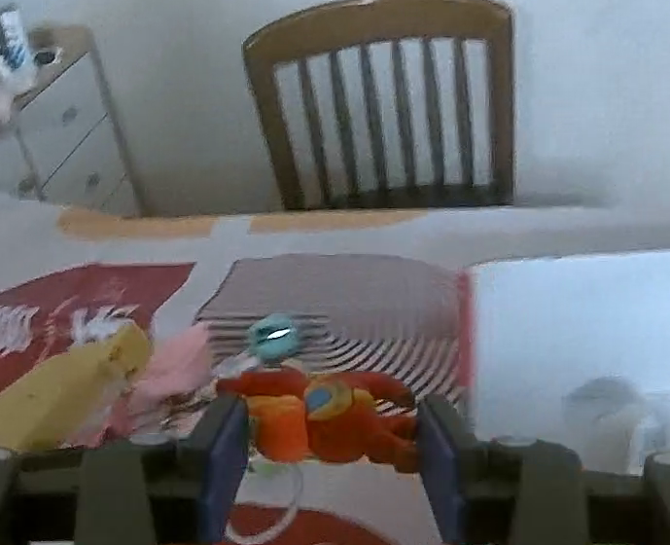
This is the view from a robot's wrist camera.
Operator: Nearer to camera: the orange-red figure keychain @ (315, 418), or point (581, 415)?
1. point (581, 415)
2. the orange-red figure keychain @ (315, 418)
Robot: 2.
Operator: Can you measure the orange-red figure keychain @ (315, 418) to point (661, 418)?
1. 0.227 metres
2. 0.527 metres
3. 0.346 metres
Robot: 3.
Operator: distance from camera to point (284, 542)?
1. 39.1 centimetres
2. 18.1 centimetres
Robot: 1.
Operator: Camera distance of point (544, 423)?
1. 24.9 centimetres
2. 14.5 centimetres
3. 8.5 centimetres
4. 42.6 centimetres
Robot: 4.
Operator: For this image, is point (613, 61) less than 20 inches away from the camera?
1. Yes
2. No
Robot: 2.
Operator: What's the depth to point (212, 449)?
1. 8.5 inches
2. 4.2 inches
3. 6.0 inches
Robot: 2.
